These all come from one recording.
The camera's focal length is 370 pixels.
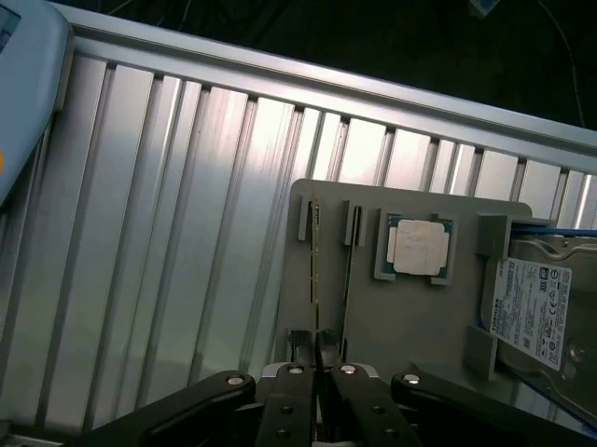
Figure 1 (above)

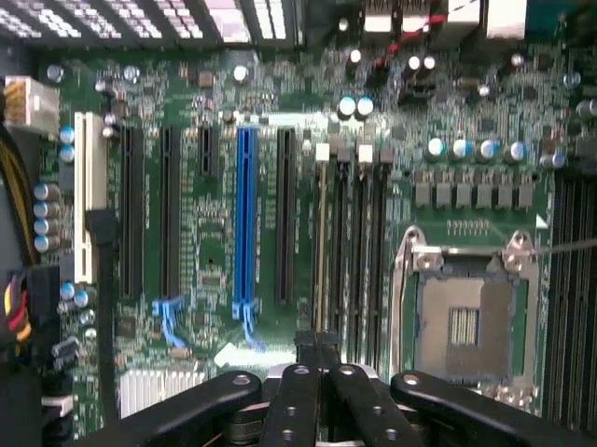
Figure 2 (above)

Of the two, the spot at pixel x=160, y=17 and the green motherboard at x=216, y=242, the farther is the green motherboard at x=216, y=242.
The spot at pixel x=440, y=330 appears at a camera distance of 19.2 cm.
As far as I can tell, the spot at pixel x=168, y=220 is 19.2 cm from the camera.
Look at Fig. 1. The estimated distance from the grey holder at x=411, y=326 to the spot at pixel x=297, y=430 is 25.4 cm.
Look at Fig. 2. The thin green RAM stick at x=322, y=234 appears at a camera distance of 18.8 cm.
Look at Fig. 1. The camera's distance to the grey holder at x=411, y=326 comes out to 30.8 cm.
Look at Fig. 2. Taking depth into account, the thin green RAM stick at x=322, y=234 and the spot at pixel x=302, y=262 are 2.0 cm apart.
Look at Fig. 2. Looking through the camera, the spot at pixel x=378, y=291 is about 19.3 cm away.
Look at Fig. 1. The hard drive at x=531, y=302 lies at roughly 24.4 cm from the camera.
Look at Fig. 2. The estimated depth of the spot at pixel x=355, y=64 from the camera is 18.1 cm.
